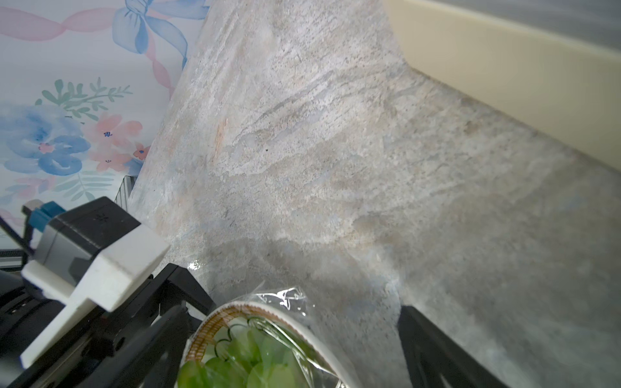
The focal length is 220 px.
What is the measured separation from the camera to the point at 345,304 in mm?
146

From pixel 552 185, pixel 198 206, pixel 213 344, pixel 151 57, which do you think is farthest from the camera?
pixel 151 57

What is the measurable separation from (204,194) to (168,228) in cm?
10.8

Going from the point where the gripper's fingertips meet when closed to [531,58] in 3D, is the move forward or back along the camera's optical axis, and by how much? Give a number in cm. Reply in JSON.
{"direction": "back", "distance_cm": 2.3}

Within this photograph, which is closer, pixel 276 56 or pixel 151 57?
pixel 276 56

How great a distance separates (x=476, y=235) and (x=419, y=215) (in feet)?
0.088

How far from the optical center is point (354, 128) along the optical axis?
0.159m

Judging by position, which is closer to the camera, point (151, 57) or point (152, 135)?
point (151, 57)

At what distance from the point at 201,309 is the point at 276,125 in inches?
6.54

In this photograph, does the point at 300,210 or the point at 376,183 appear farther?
the point at 300,210

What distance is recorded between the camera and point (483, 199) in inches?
4.31

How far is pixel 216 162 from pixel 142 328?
0.560ft

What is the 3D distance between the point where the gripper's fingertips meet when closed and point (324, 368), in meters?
0.039

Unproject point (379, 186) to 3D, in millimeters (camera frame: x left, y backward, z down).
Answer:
(-54, -142, -5)

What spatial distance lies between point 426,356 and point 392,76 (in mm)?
146

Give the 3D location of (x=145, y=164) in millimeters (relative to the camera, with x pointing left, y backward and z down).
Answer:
(314, -450, -57)

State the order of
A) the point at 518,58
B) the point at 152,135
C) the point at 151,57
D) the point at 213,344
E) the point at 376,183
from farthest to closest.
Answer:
the point at 152,135
the point at 151,57
the point at 213,344
the point at 376,183
the point at 518,58

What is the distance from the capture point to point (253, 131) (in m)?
0.233

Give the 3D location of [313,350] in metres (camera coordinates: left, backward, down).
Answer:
(-0.008, -0.110, 0.074)

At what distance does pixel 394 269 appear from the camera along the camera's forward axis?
13.0 centimetres

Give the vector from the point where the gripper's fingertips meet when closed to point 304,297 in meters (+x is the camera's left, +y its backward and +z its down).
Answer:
(-0.005, -0.069, 0.022)

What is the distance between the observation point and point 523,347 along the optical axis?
9.5 centimetres

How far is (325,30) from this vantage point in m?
0.188

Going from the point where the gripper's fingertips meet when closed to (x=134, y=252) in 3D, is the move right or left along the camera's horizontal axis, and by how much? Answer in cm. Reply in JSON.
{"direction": "left", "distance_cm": 8.3}

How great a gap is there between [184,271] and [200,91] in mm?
249

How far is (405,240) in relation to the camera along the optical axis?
12.9cm

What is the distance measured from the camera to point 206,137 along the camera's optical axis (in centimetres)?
29.6
